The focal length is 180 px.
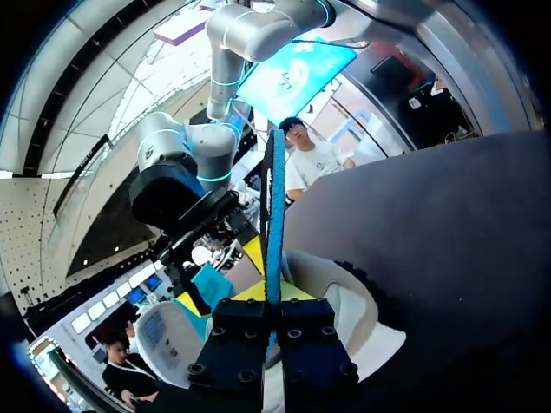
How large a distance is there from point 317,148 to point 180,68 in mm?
5775

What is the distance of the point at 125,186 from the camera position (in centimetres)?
499.8

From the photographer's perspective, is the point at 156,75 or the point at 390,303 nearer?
the point at 390,303

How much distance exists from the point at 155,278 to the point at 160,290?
2.796 feet

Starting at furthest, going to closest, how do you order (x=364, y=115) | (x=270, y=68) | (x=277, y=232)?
(x=364, y=115) > (x=270, y=68) > (x=277, y=232)

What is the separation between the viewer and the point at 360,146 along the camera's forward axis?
1927 mm

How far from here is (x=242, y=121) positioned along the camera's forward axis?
0.613 meters

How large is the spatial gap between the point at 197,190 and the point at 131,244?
808.7 centimetres

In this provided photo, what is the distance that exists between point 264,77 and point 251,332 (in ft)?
5.875

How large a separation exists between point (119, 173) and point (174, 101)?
10.331ft

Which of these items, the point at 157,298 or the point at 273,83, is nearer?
the point at 273,83

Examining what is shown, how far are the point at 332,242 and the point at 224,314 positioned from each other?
30.3cm

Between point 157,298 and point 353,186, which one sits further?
point 157,298

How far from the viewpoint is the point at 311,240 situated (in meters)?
0.431

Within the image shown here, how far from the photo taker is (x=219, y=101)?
54.4 centimetres

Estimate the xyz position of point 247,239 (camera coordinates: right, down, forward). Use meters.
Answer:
(-0.027, 0.032, 0.178)

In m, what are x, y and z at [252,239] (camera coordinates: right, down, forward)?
(-0.023, 0.033, 0.177)

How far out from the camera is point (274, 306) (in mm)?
84

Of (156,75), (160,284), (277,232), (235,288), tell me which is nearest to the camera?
(277,232)

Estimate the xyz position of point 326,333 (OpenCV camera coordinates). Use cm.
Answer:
(2.2, 5.4, 6.2)

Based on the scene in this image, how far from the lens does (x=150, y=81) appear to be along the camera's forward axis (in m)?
3.830

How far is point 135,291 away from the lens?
4.773 metres

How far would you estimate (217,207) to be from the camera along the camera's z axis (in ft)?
0.643
